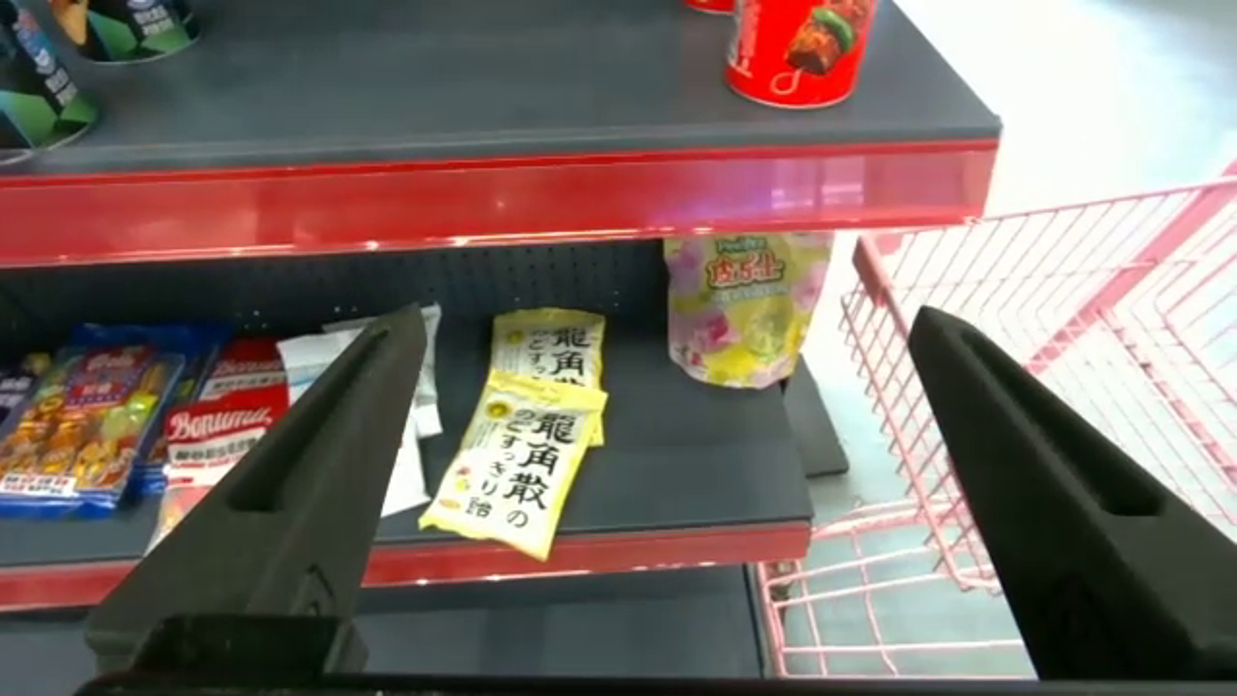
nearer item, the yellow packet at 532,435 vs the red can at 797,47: the red can
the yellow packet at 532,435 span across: 5 inches
